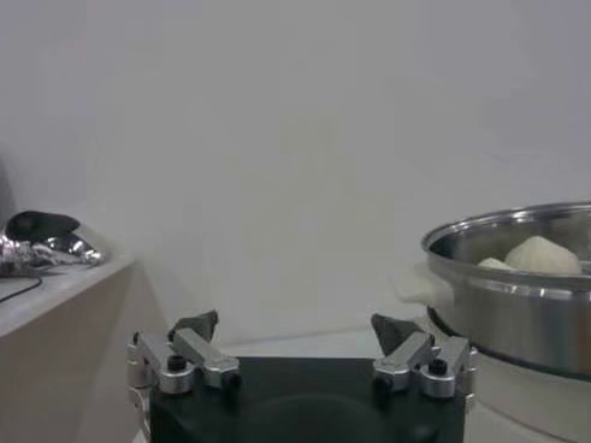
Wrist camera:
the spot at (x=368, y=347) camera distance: 64.4 cm
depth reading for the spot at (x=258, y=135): 67.8 cm
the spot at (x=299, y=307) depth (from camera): 70.8 cm
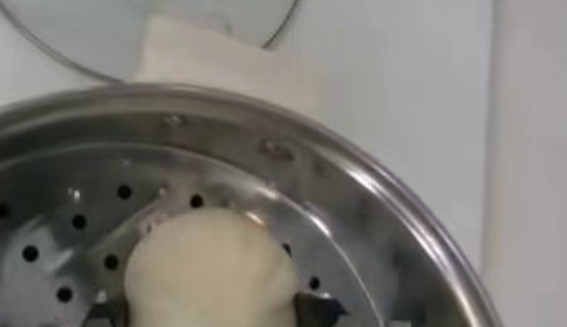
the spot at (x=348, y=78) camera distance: 46.7 cm
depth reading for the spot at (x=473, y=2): 53.3 cm
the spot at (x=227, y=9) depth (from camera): 43.5 cm
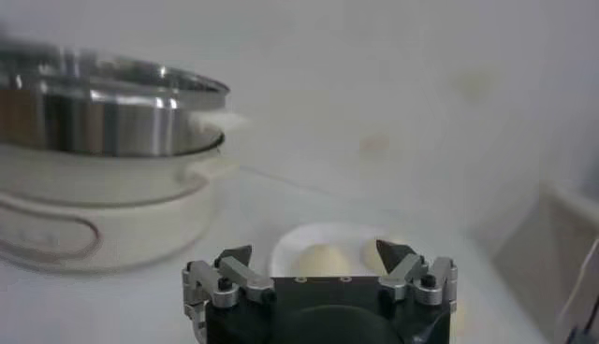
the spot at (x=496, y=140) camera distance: 61.5 cm
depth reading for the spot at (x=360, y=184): 68.3 cm
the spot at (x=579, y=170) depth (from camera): 60.4 cm
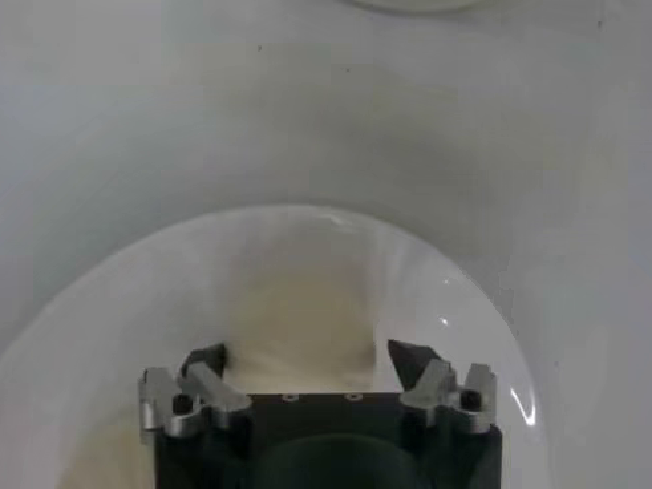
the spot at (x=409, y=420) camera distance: 15.4 cm
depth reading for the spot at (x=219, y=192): 22.5 cm
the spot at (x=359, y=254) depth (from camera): 23.0 cm
